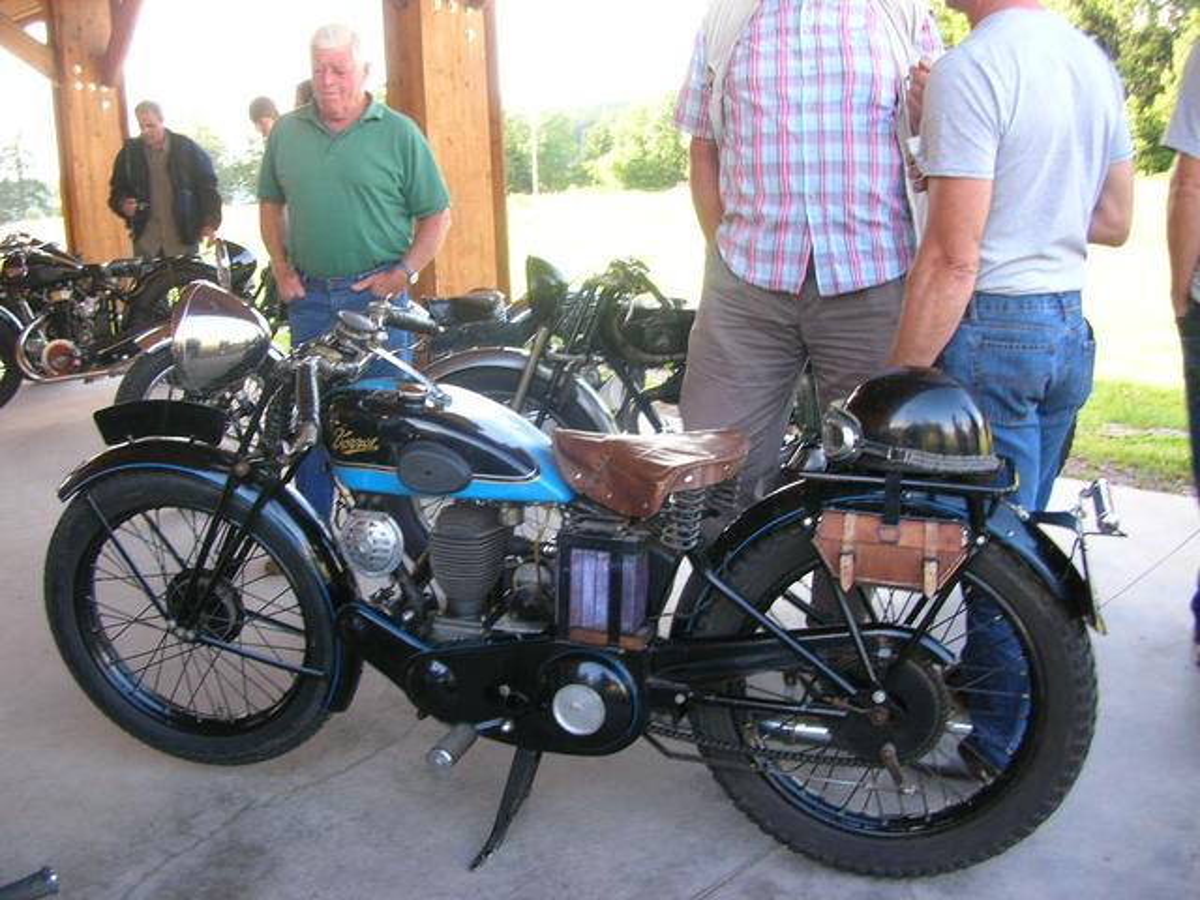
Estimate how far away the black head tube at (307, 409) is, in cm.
228.5
